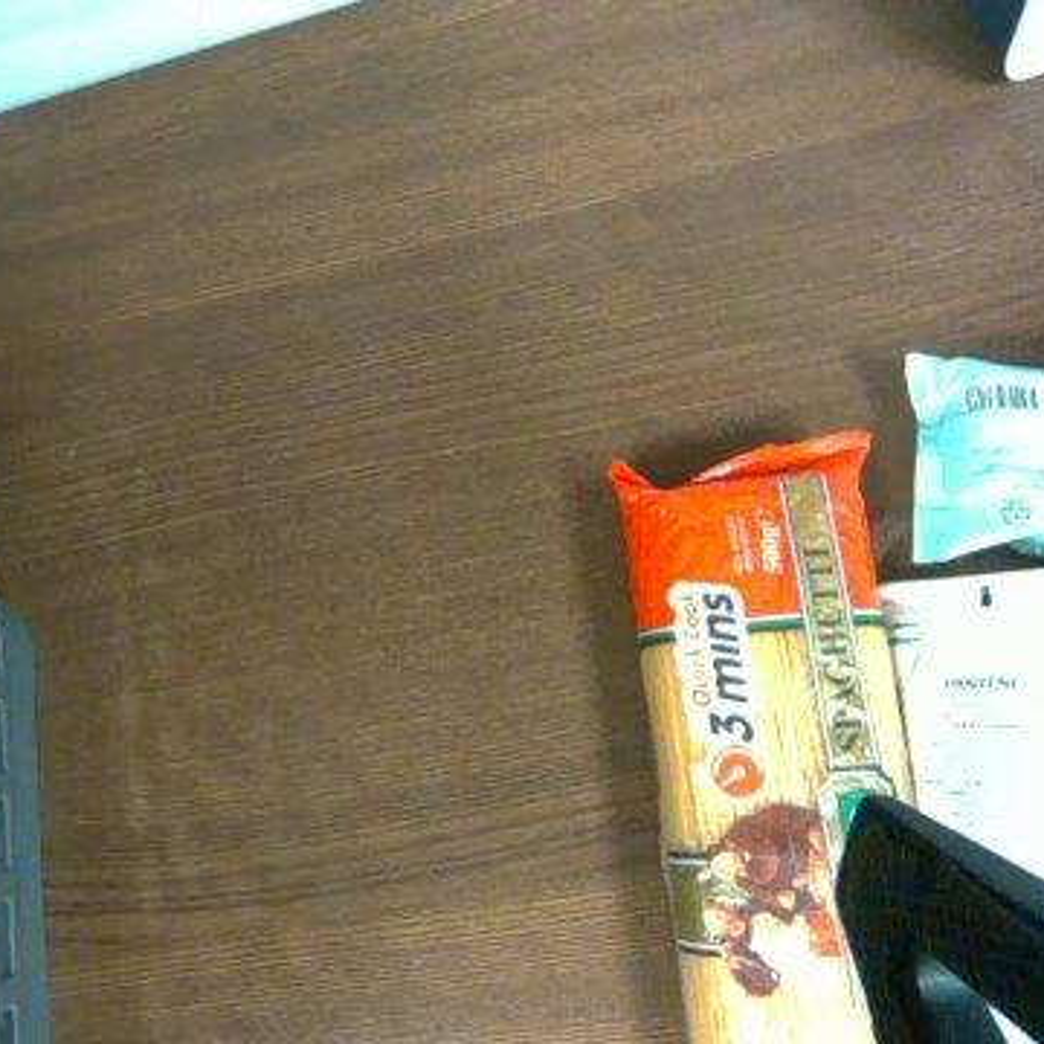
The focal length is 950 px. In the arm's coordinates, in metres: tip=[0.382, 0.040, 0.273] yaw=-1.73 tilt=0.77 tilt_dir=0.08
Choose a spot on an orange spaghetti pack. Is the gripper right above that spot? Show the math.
Orange spaghetti pack: pixel (764, 639)
Going straight down, the gripper lands at: (540, 817)
Gap right in the picture ≈ 0.079 m
Gap up in the picture ≈ 0.060 m
Picture right, in the arm's axes = (cos(yaw), sin(yaw)) = (cos(-1.73), sin(-1.73)) = (-0.159, -0.987)
Picture up, in the arm's axes = (-sin(yaw), cos(yaw)) = (0.987, -0.159)
Move = gap right × picture right + gap up × picture up = 0.079 × (-0.159, -0.987) + 0.060 × (0.987, -0.159) = (0.047, -0.088) m
Goal = tip + move = (0.382, 0.040) + (0.047, -0.088) = (0.429, -0.048) m
Distance to move = √(0.047² + (-0.088)²) = 0.100 m
Lined up (within 0.02 m)? 0.100 ≥ 0.02, so no
